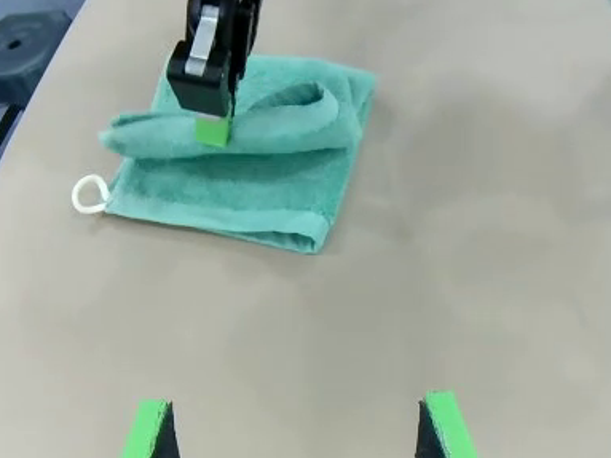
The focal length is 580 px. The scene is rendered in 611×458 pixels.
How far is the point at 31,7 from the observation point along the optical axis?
2090 mm

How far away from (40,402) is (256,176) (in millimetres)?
222

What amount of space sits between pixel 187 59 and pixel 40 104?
289mm

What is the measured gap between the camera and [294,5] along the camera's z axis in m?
0.557

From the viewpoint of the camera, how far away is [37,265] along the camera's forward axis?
39.1 cm

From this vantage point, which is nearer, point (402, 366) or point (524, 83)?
point (402, 366)

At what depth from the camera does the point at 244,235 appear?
40.2 centimetres

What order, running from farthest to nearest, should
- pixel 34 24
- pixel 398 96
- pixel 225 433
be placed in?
pixel 34 24
pixel 398 96
pixel 225 433

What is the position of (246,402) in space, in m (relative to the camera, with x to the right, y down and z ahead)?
(-0.036, 0.104, 0.337)

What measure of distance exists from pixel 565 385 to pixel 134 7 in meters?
0.534

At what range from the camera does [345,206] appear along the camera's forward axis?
41.8cm

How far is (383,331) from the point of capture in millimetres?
363

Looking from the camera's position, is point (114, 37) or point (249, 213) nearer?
point (249, 213)

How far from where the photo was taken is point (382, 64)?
50.5cm

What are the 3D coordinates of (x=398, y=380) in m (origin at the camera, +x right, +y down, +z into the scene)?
(0.057, 0.093, 0.344)

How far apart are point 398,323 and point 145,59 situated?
0.337 m

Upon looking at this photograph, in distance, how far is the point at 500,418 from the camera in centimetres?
32.9

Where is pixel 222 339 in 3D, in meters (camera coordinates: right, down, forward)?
(-0.053, 0.070, 0.360)

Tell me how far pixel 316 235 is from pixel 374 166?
82 mm

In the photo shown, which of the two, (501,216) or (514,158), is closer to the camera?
(501,216)

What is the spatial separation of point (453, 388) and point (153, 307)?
20.1cm

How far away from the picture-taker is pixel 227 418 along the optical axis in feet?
1.087

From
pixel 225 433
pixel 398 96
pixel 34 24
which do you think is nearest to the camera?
pixel 225 433
